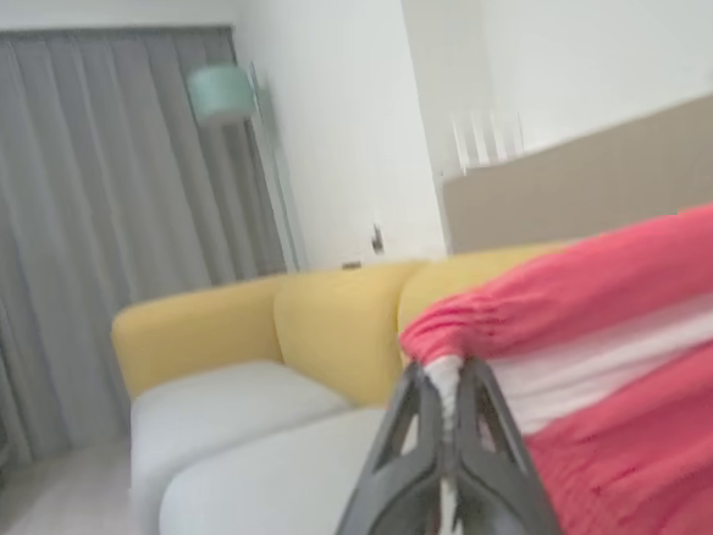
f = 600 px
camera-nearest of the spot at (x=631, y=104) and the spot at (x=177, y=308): The spot at (x=631, y=104).
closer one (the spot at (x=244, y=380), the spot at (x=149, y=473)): The spot at (x=149, y=473).
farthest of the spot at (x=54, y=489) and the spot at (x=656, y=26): The spot at (x=54, y=489).
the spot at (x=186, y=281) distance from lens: 3.31 m.
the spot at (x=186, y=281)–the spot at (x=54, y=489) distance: 1.22 m.
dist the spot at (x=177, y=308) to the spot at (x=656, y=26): 1.98 m.
